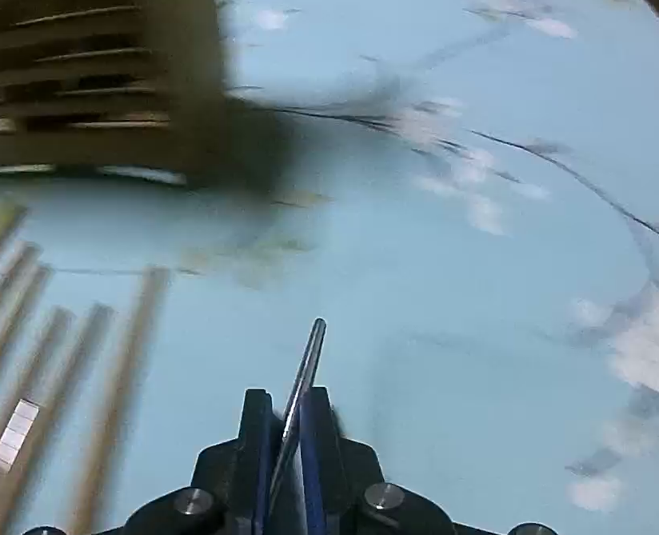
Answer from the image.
For pixel column 488, row 492 versus the worktop at column 551, row 225, closer to the camera is pixel column 488, row 492.
The camera sees pixel column 626, row 525 at a depth of 10.4 centimetres.
The depth at pixel column 317, row 429 is 9.5 centimetres.
Between pixel column 318, row 469 and pixel column 111, row 461, the nearer to the camera turns out to be pixel column 318, row 469.
Seen from the camera, of pixel column 603, row 118 and pixel column 557, row 235 the further one is pixel column 603, row 118.
